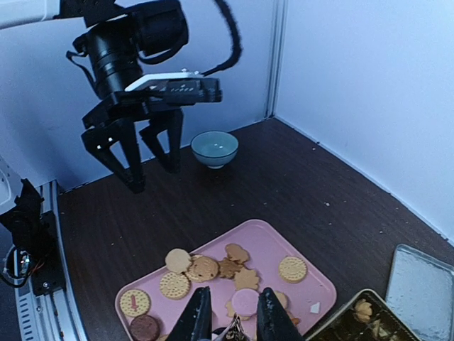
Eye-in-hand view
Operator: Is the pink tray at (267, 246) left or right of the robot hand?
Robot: right
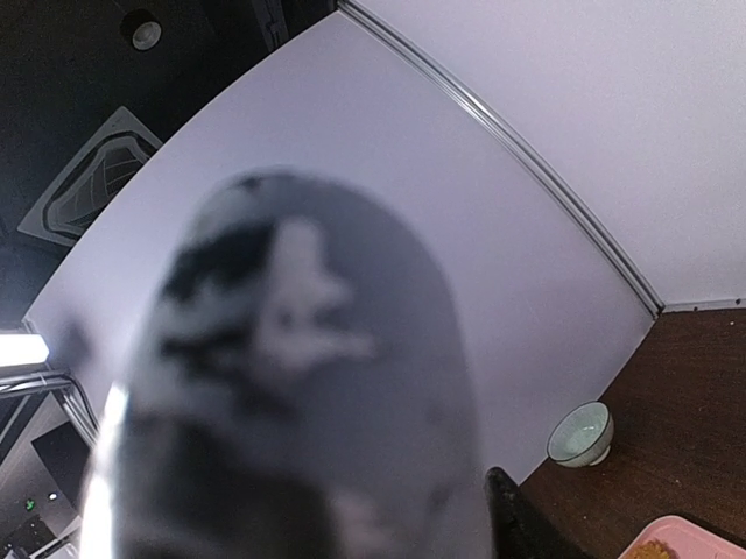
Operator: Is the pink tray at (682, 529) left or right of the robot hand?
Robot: right
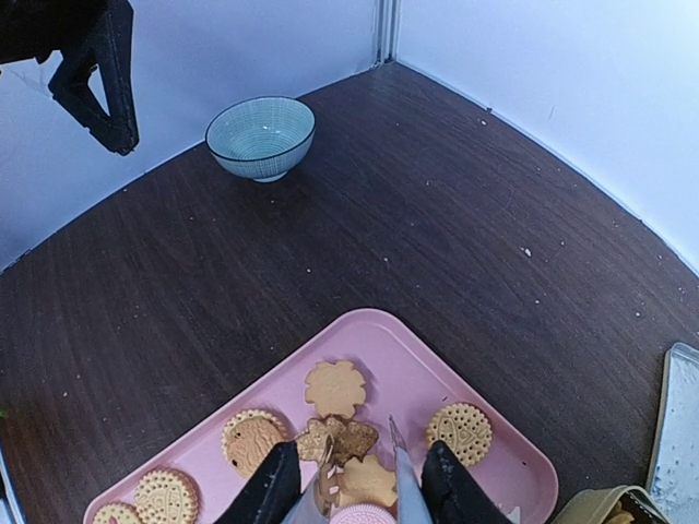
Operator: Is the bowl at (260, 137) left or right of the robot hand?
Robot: left
